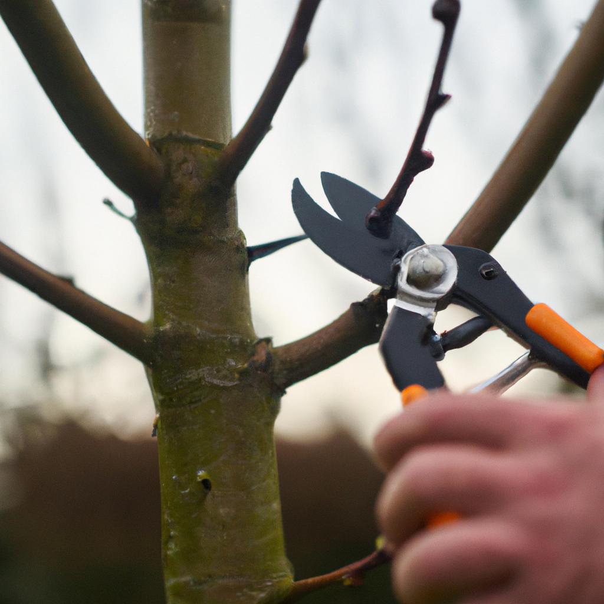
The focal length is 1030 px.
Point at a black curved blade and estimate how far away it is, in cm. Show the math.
Pixel: (352, 230)
Edges: (293, 186), (392, 261)
Apparent span = sqrt((392 - 293)^2 + (261 - 186)^2) = 124 px
Physical span: about 5.8 cm
Depth = focal length * physical span / apparent span = 1030 * 5.8 / 124 = 48.2 cm
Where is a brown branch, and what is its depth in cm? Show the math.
Pixel: (331, 341)
Edges: (273, 378), (386, 306)
Apparent span = sqrt((386 - 273)^2 + (378 - 306)^2) = 134 px
Physical span: about 6.3 cm
Depth = focal length * physical span / apparent span = 1030 * 6.3 / 134 = 48.4 cm
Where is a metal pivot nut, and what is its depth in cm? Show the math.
Pixel: (425, 269)
Edges: (418, 288), (431, 252)
Apparent span = sqrt((431 - 418)^2 + (288 - 252)^2) = 38 px
Physical span: about 1.8 cm
Depth = focal length * physical span / apparent span = 1030 * 1.8 / 38 = 48.8 cm
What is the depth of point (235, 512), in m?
0.472
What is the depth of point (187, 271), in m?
0.495
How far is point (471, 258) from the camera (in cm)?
48.2
